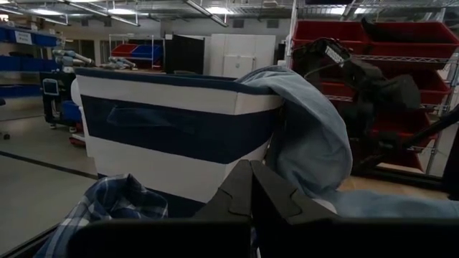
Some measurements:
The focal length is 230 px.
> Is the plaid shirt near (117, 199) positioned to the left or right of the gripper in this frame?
left
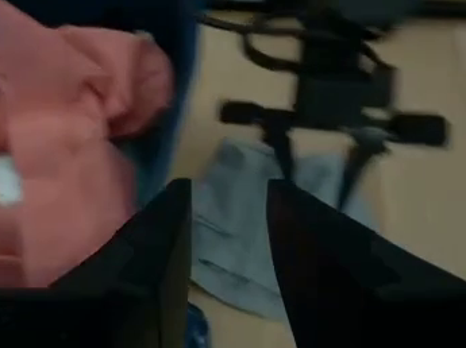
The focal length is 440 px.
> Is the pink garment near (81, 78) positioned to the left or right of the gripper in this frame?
left
